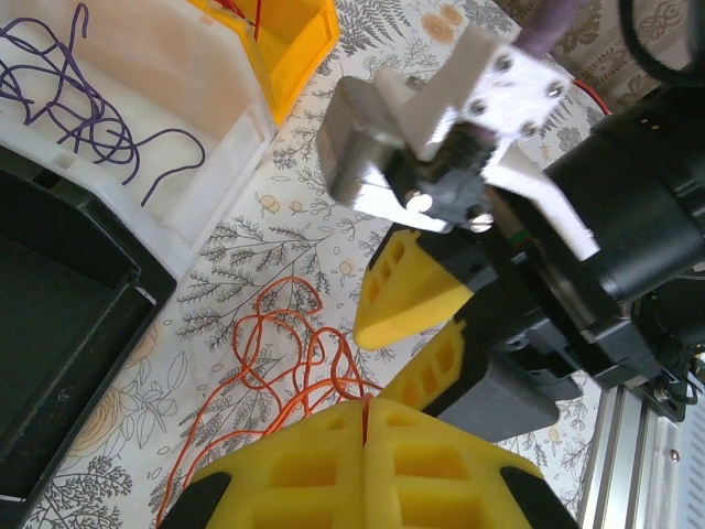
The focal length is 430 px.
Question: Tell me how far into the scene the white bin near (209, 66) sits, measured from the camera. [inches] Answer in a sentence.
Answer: The distance between the camera and the white bin near (209, 66) comes out to 9.5 inches.

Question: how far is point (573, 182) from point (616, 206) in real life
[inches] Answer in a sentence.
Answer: Measured point to point, point (616, 206) and point (573, 182) are 0.6 inches apart.

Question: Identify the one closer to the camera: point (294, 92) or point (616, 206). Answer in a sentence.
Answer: Between point (294, 92) and point (616, 206), the one closer to the camera is point (616, 206).

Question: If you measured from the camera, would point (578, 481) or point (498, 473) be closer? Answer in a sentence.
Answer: Between point (578, 481) and point (498, 473), the lens is nearest to point (498, 473).

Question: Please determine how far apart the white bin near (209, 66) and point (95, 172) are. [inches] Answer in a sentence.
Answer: The Euclidean distance from the white bin near (209, 66) to point (95, 172) measures 4.2 inches.

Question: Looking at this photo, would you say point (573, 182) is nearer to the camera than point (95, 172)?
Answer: yep

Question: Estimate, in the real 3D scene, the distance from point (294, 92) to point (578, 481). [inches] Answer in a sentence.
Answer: A straight line from point (294, 92) to point (578, 481) would be 13.7 inches long.

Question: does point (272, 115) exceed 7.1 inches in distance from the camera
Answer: yep

